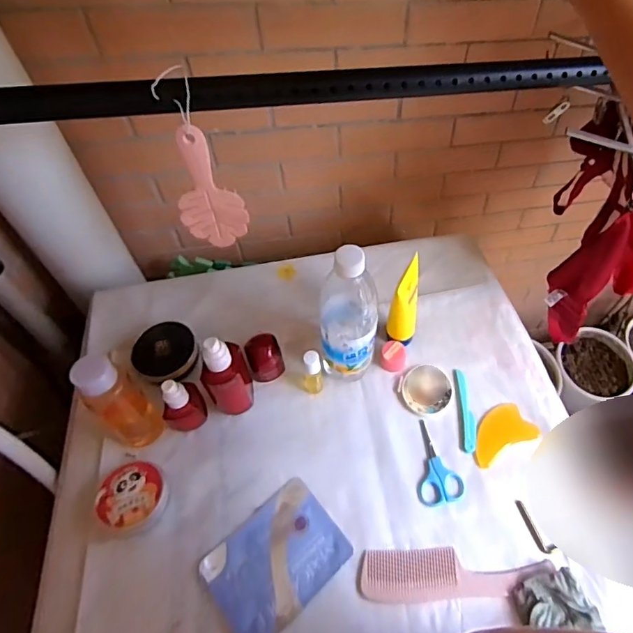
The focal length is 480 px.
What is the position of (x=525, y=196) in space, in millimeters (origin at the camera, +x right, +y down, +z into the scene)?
(464, -269, 977)

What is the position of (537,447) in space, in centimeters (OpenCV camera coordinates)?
(27.5, 15.5, 59.1)

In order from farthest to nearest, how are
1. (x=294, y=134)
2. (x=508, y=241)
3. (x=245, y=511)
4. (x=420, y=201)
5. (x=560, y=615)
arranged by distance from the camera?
(x=508, y=241), (x=420, y=201), (x=294, y=134), (x=245, y=511), (x=560, y=615)

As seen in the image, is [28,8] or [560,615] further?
[28,8]

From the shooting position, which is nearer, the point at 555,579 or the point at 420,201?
the point at 555,579

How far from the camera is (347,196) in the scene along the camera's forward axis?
0.936 m

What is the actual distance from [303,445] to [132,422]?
0.198 meters

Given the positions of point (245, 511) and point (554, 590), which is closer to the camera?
point (554, 590)

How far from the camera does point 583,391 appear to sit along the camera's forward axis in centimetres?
125.4

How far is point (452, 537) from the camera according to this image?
564 millimetres

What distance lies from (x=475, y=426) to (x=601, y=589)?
0.202 m

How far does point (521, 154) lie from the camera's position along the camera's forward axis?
86.5 cm

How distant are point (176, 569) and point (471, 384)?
1.294 feet

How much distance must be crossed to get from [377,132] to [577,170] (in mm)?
417

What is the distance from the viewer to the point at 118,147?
0.790 metres

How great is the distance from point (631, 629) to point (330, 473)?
0.344 m

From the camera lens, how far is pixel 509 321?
27.17 inches

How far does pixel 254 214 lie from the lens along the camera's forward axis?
0.942 meters

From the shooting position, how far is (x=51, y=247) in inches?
30.96

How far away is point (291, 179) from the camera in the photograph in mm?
880

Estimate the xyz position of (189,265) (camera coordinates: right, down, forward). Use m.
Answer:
(-0.232, -0.110, 0.967)

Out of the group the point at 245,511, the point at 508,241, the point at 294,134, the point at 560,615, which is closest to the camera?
the point at 560,615

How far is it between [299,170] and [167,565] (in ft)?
1.969
